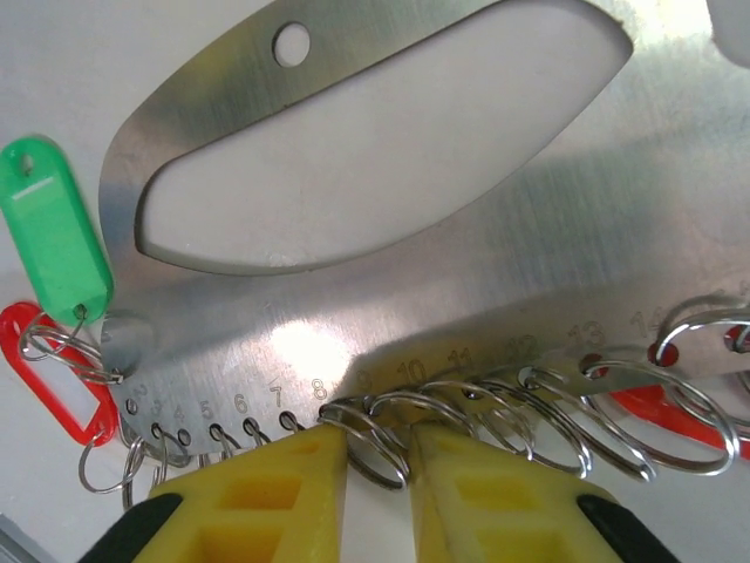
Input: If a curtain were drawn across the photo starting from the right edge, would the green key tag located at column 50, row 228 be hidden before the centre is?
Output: No.
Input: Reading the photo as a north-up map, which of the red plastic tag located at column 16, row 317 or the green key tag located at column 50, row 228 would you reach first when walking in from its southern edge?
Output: The red plastic tag.
